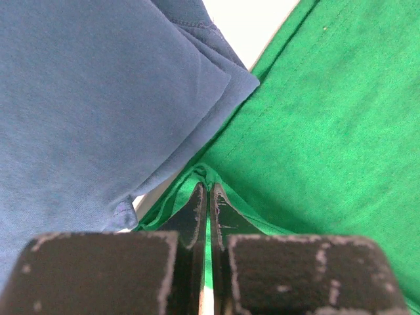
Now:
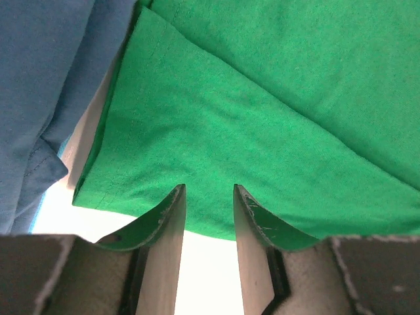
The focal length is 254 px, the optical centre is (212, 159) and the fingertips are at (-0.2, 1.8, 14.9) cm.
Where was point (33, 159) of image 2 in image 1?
[116, 208]
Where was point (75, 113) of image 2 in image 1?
[160, 179]
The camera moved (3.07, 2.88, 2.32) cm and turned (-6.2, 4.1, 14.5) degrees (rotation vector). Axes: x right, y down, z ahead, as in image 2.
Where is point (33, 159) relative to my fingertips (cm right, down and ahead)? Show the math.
Same point in image 1: (116, 208)
Lens distortion: small
With the camera's turn undone = (116, 208) rotated by (6.2, -4.1, -14.5) degrees = (109, 206)
Shift in x = 109 − 33 = 76 px
Pixels from centre = 109 − 212 = -103 px
Depth = (focal length × move right − pixels from centre × move ahead) ÷ shift = (254 × 3.07 − (-103) × 2.32) ÷ 76 = (779.78 − (-238.96)) ÷ 76 = 1018.74 ÷ 76 = 13.4 cm
Right of the camera ≈ -9.6 cm
Down from the camera ≈ 0.0 cm
Offset = (right, down, depth) − fingertips = (-9.6, 0.0, 13.4) − (-0.2, 1.8, 14.9) = (-9.4, -1.8, -1.5) cm
Is that point where the fingertips would close? no
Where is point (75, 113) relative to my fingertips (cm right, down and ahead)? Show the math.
Same point in image 1: (160, 179)
Lens distortion: small
With the camera's turn undone = (160, 179) rotated by (6.2, -4.1, -14.5) degrees = (145, 167)
Shift in x = 145 − 75 = 70 px
Pixels from centre = 145 − 212 = -67 px
Depth = (focal length × move right − pixels from centre × move ahead) ÷ shift = (254 × 3.07 − (-67) × 2.32) ÷ 70 = (779.78 − (-155.44)) ÷ 70 = 935.22 ÷ 70 = 13.4 cm
Right of the camera = (x − centre x) × depth ÷ focal length = (75 − 212) × 13.4 ÷ 254 = -7.2 cm
Down from the camera = (y − centre y) × depth ÷ focal length = (113 − 159) × 13.4 ÷ 254 = -2.4 cm
Offset = (right, down, depth) − fingertips = (-7.2, -2.4, 13.4) − (-0.2, 1.8, 14.9) = (-7.0, -4.2, -1.5) cm
Is that point where the fingertips would close? no
